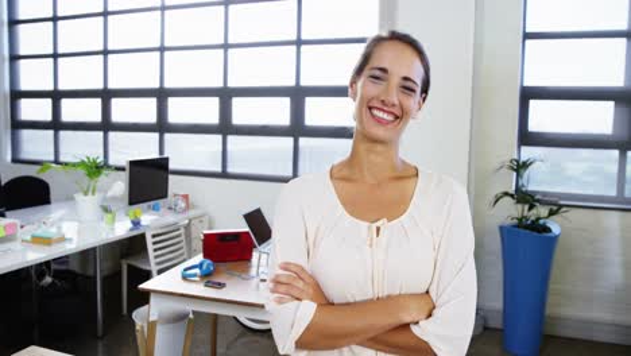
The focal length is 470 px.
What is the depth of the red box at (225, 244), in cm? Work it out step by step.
Opposite edges: (202, 247), (254, 245)
Actual size ≈ 31.0 cm
Size in the image = √((254 - 202)² + (247 - 245)²) = 52 px
Depth = focal length · actual size / size in the image = 470 · 31.0 / 52 = 280.2 cm
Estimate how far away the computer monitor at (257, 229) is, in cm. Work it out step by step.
Opposite edges: (250, 210), (268, 251)
Actual size ≈ 25.4 cm
Size in the image = √((268 - 250)² + (251 - 210)²) = 45 px
Depth = focal length · actual size / size in the image = 470 · 25.4 / 45 = 265.3 cm
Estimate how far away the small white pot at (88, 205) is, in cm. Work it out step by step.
Opposite edges: (88, 194), (88, 221)
Actual size ≈ 22.1 cm
Size in the image = 221 - 194 = 27 px
Depth = focal length · actual size / size in the image = 470 · 22.1 / 27 = 384.7 cm
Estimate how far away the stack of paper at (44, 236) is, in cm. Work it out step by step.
Opposite edges: (28, 238), (65, 238)
Actual size ≈ 25.0 cm
Size in the image = 65 - 28 = 37 px
Depth = focal length · actual size / size in the image = 470 · 25.0 / 37 = 317.6 cm
